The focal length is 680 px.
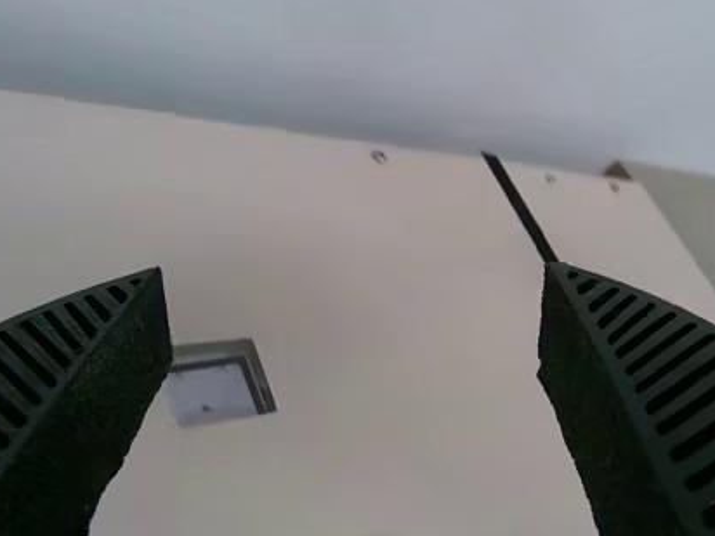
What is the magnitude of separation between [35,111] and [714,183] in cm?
92.0

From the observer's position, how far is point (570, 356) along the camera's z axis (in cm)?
11.7

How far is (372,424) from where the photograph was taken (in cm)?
43.7

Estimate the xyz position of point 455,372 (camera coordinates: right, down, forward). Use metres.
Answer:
(0.074, 0.078, 0.502)

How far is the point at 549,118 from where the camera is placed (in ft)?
2.480

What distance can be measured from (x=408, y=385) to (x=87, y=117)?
289mm

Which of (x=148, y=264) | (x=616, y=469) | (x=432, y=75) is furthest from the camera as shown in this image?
(x=432, y=75)

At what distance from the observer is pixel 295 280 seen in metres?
0.481

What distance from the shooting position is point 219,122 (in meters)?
0.544

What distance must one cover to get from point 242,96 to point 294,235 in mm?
149

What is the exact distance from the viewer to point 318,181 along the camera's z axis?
56.0cm

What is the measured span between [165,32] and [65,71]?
3.04 inches

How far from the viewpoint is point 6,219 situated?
15.61 inches

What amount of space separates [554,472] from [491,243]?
222mm

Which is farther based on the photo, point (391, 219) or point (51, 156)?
point (391, 219)

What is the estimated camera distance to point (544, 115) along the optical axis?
748mm

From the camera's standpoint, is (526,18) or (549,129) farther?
(549,129)

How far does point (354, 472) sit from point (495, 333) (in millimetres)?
196

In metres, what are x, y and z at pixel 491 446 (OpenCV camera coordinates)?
(0.096, 0.127, 0.476)

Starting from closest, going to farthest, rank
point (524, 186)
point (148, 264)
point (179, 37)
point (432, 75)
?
1. point (148, 264)
2. point (179, 37)
3. point (432, 75)
4. point (524, 186)

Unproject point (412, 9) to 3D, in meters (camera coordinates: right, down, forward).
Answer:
(0.046, -0.217, 0.569)

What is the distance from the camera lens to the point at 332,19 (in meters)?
0.549

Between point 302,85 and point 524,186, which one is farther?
point 524,186
